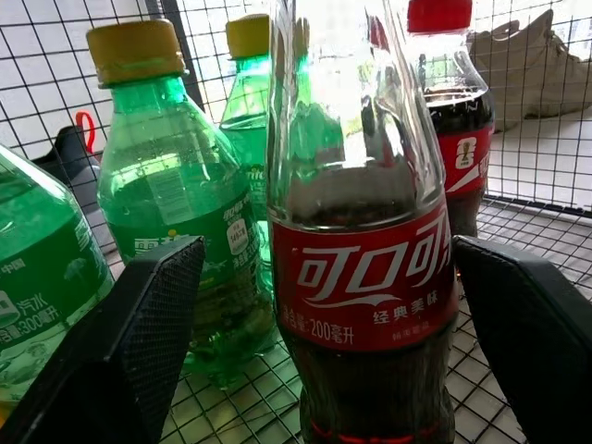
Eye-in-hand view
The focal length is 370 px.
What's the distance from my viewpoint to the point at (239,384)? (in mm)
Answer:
Approximately 181 mm
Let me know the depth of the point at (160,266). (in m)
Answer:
Approximately 0.075 m
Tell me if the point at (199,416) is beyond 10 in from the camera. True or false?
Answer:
False
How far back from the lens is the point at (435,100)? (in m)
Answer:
Approximately 0.176 m
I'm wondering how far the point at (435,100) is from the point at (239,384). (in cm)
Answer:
Approximately 17.0 cm
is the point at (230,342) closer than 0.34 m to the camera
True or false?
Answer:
True
